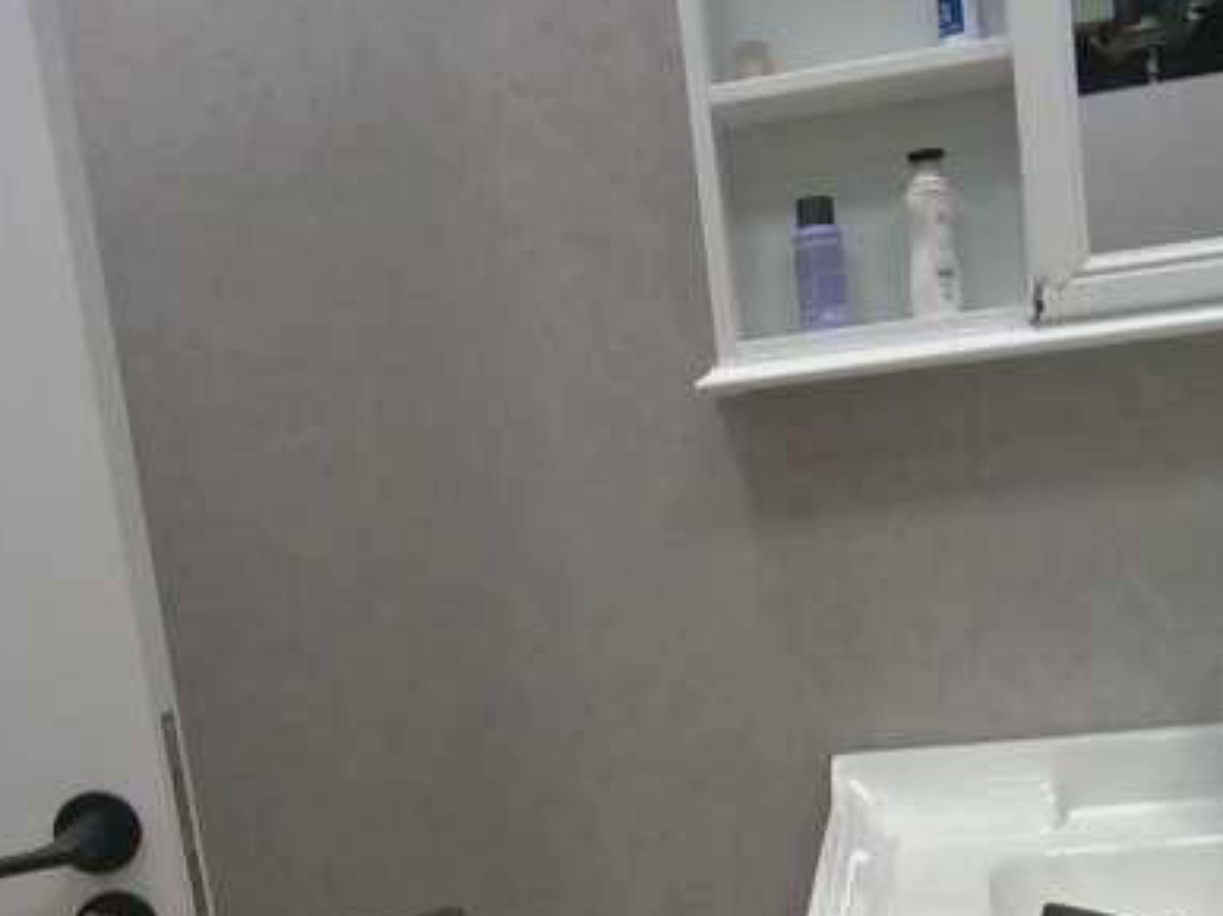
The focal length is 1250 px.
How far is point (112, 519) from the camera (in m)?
0.53
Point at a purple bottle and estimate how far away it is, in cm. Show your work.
Position in the image: (816, 247)
Opposite edges: (814, 196), (825, 325)
Size in pixels = √((825 − 814)² + (325 − 196)²) = 129 px
True size ≈ 8.0 cm
Depth = focal length × true size ÷ size in pixels = 1250 × 8.0 ÷ 129 = 77.5 cm
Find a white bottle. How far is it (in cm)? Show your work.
Position in the image: (927, 200)
Opposite edges: (928, 149), (938, 313)
Size in pixels = √((938 − 928)² + (313 − 149)²) = 164 px
True size ≈ 10.2 cm
Depth = focal length × true size ÷ size in pixels = 1250 × 10.2 ÷ 164 = 77.7 cm
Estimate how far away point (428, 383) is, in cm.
90.8
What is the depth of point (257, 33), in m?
0.88
